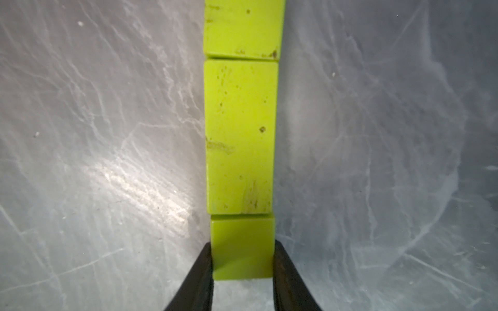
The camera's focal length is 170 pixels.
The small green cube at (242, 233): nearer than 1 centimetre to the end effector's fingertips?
No.

